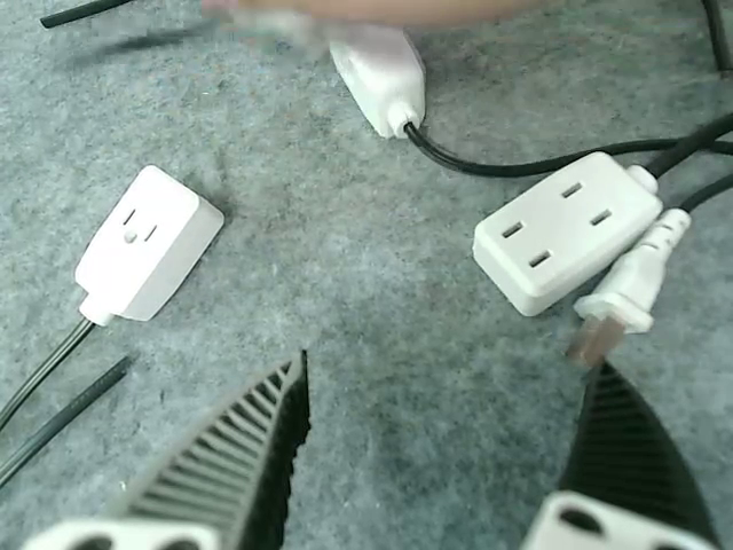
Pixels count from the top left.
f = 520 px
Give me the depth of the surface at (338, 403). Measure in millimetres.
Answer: Depth: 151 mm.
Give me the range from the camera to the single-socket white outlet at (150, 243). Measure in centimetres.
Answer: Maybe 16.0 cm.
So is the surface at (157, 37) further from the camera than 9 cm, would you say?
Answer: yes
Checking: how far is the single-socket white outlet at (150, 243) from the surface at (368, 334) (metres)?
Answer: Looks like 0.073 m.
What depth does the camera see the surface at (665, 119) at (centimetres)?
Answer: The depth is 15.3 cm.
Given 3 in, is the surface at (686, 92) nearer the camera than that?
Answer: no
